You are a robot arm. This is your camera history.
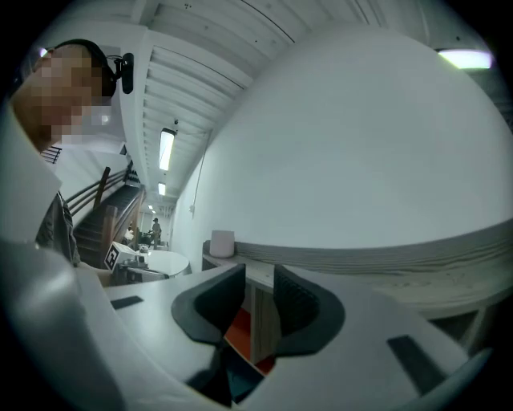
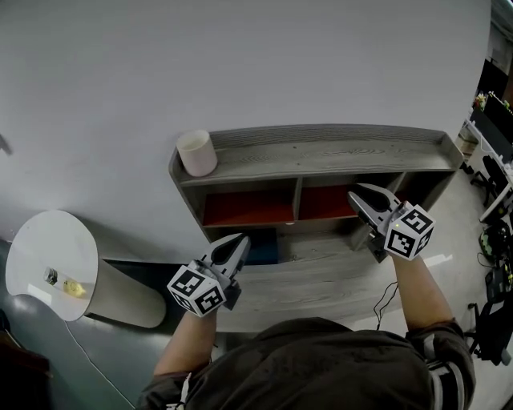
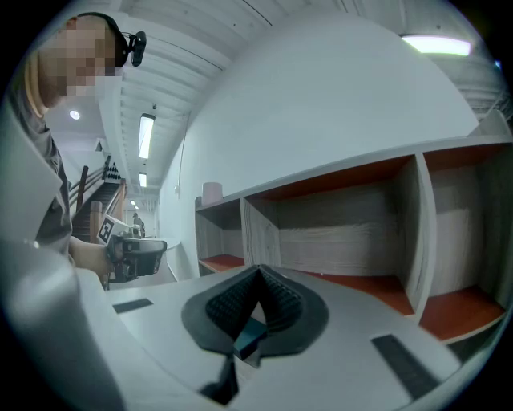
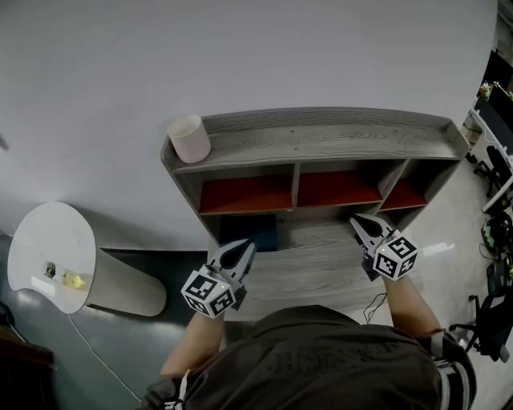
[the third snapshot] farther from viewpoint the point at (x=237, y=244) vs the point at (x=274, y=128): the point at (x=237, y=244)
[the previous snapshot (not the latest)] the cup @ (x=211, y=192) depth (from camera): 44.6 cm
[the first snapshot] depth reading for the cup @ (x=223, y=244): 38.6 cm
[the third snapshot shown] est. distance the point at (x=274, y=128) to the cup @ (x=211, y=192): 33.8 cm
